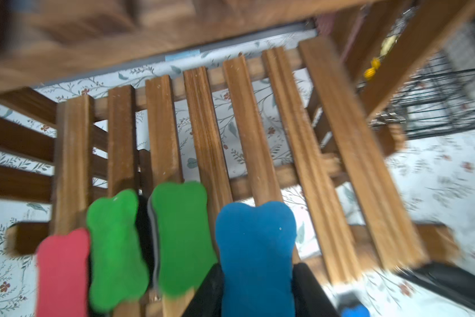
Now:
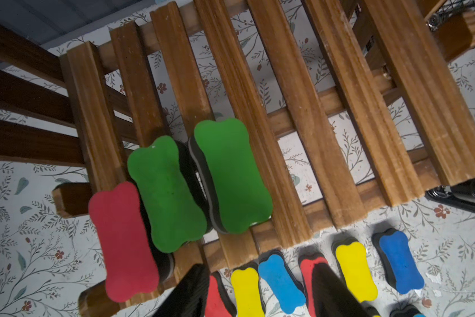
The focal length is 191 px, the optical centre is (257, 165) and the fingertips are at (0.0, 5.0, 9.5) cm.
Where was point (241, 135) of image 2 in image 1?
[199, 198]
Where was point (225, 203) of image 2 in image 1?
[169, 264]
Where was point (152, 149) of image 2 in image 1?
[113, 201]
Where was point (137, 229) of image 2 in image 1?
[78, 280]
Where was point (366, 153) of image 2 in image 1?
[313, 228]
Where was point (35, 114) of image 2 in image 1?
[17, 153]
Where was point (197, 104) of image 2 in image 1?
[168, 162]
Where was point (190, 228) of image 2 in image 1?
[129, 286]
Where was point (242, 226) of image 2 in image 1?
[179, 290]
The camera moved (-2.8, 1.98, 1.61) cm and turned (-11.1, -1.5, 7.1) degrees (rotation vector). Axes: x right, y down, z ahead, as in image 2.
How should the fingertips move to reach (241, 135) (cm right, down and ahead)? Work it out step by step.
Match in image 1: (199, 198)
Lens distortion: small
Corrected for the turn = (199, 198) rotated by (11.1, 1.5, -7.1) degrees = (208, 167)
Parallax in x = 208 − 241 = -33 px
Pixels from centre = 208 − 257 = -49 px
Depth = (focal length × move right − pixels from centre × move ahead) ÷ parallax = (191 × (-2.8) − (-49) × 1.61) ÷ (-33) = (-534.8 − (-78.89)) ÷ (-33) = -455.91 ÷ (-33) = 13.8 cm
Right of the camera ≈ -1.1 cm
Down from the camera ≈ -2.0 cm
From the fingertips = (right, down, depth) − fingertips = (-1.1, -2.0, 13.8) − (0.0, 5.0, 9.5) = (-1.1, -7.0, 4.3) cm
Between the fingers? no
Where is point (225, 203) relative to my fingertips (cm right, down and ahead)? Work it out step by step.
Match in image 1: (169, 264)
Lens distortion: small
Corrected for the turn = (169, 264) rotated by (11.1, 1.5, -7.1) degrees = (191, 229)
Parallax in x = 191 − 225 = -34 px
Pixels from centre = 191 − 257 = -66 px
Depth = (focal length × move right − pixels from centre × move ahead) ÷ parallax = (191 × (-2.8) − (-66) × 1.61) ÷ (-34) = (-534.8 − (-106.26)) ÷ (-34) = -428.54 ÷ (-34) = 12.6 cm
Right of the camera = (x − centre x) × depth ÷ focal length = (225 − 257) × 12.6 ÷ 191 = -2.1 cm
Down from the camera = (y − centre y) × depth ÷ focal length = (203 − 165) × 12.6 ÷ 191 = 2.5 cm
From the fingertips = (right, down, depth) − fingertips = (-2.1, 2.5, 12.6) − (0.0, 5.0, 9.5) = (-2.1, -2.5, 3.1) cm
Between the fingers? no
